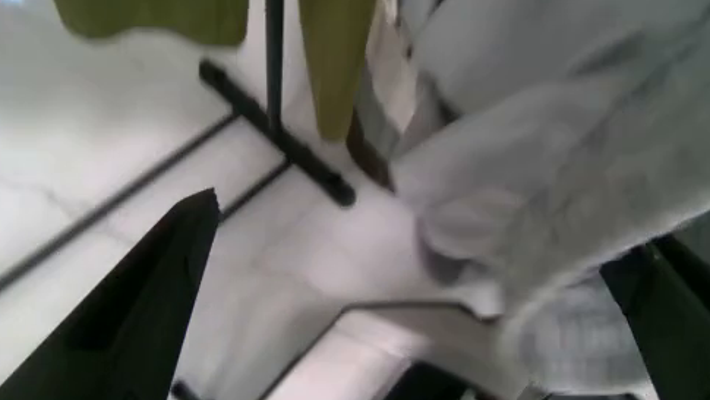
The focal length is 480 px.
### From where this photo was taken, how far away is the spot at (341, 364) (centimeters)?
around 54.0 centimeters

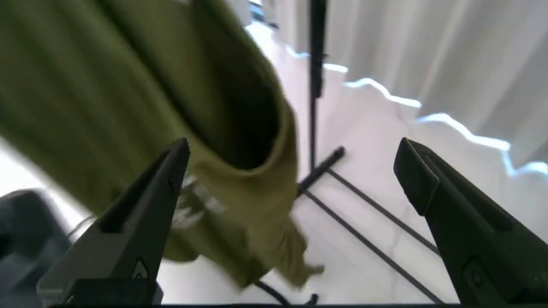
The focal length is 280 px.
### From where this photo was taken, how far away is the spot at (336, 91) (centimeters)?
around 146.7 centimeters

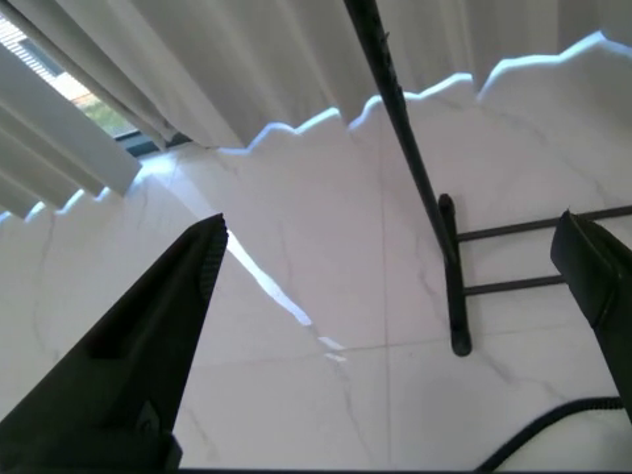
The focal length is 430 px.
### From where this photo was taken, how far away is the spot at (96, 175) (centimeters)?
around 160.1 centimeters

